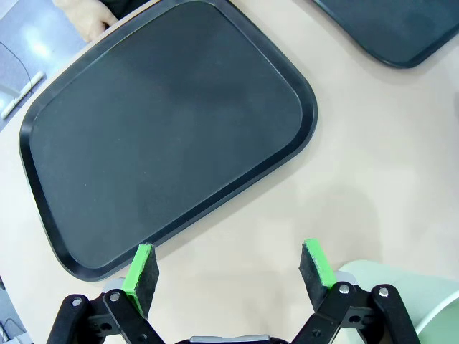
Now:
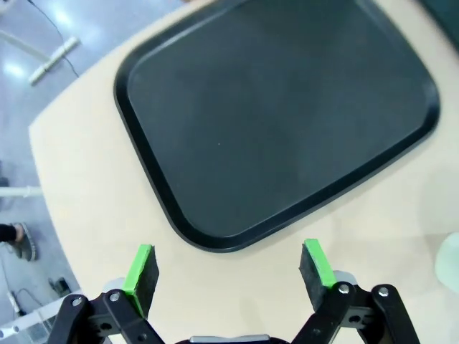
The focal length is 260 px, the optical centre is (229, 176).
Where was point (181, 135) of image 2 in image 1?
[62, 178]
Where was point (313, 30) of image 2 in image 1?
[171, 61]
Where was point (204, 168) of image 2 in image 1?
[78, 206]
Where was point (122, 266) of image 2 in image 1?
[37, 290]
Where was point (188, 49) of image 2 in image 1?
[69, 99]
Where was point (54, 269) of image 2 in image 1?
hidden
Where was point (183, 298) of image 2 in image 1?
hidden
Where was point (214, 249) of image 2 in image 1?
[87, 276]
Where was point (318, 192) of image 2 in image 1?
[169, 225]
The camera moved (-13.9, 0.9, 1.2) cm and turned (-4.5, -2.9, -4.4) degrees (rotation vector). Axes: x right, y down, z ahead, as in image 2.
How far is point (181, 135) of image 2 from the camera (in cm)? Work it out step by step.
Same point in image 1: (62, 178)
Lens distortion: too large to triangulate
Estimated depth ≈ 27.3 cm
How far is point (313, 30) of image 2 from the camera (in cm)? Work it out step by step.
Same point in image 1: (171, 61)
Lens distortion: too large to triangulate
Estimated depth ≈ 25.7 cm
